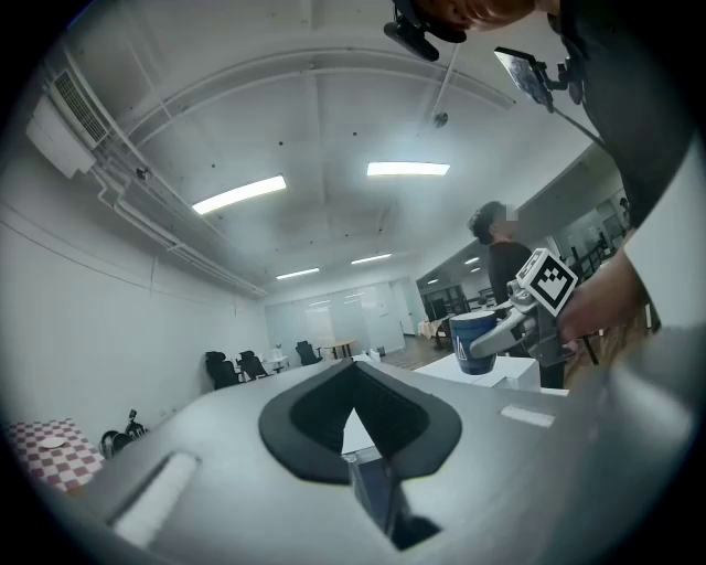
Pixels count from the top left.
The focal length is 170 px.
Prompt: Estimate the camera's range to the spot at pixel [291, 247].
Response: approximately 477 cm

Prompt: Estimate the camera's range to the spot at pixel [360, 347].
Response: approximately 527 cm

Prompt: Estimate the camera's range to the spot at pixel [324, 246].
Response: approximately 519 cm

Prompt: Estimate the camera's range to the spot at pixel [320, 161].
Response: approximately 239 cm

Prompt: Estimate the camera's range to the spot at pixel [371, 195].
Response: approximately 349 cm

